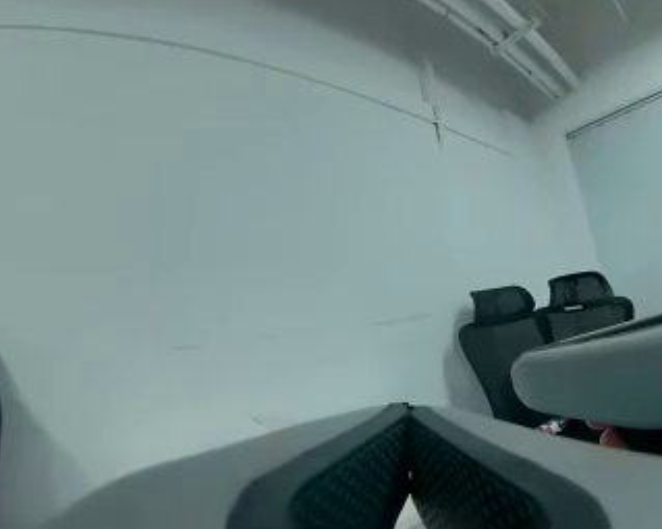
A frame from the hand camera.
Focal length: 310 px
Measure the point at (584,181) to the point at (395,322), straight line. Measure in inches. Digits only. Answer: 82.2
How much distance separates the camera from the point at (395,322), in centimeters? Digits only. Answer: 122.2
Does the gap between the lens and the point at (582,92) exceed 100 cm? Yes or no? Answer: yes
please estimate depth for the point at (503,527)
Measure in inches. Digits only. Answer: 2.2
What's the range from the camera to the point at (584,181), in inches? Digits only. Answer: 75.5
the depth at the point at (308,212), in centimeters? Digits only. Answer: 117.0
